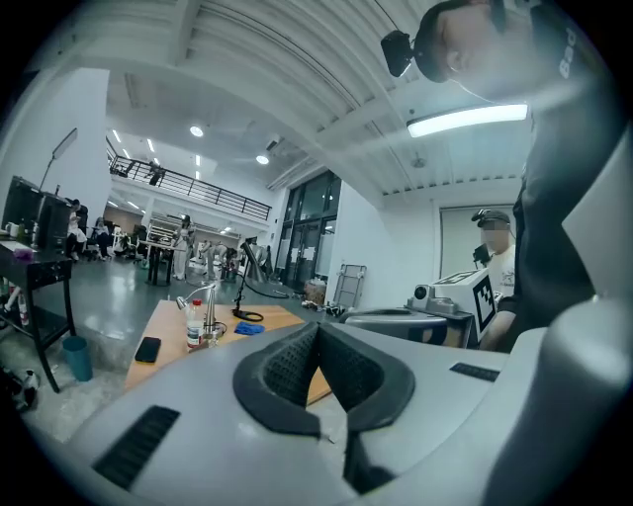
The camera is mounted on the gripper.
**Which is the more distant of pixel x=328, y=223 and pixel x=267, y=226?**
Pixel x=267, y=226, by depth.

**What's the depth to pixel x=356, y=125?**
Approximately 4.5ft.

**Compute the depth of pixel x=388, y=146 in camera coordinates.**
I'd say 5.4ft.

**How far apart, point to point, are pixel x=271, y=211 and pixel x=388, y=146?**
I'd say 18.3ft.

